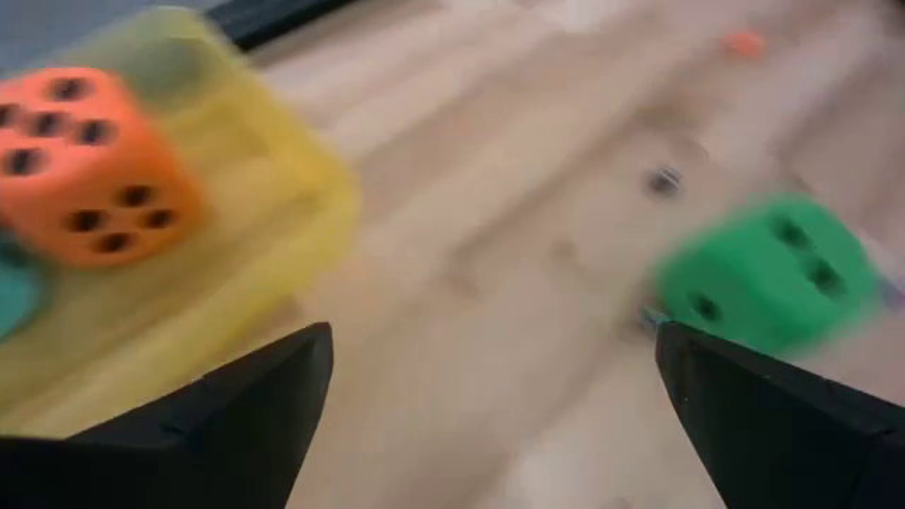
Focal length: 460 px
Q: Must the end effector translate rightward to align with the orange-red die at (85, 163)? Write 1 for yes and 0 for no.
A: 0
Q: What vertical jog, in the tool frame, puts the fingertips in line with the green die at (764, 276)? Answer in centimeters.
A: 3.3 down
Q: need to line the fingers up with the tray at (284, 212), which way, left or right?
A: left
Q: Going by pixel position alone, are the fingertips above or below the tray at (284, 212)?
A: below
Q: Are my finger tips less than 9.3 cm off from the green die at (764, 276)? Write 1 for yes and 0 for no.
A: 0
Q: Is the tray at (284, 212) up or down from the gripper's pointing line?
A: down
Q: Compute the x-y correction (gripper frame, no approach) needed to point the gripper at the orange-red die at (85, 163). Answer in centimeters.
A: 19.0 to the left; 2.4 up
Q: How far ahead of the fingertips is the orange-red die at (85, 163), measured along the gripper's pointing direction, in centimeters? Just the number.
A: 12.4
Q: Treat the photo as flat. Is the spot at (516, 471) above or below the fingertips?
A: below
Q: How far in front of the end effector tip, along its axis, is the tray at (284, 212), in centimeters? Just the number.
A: 20.3
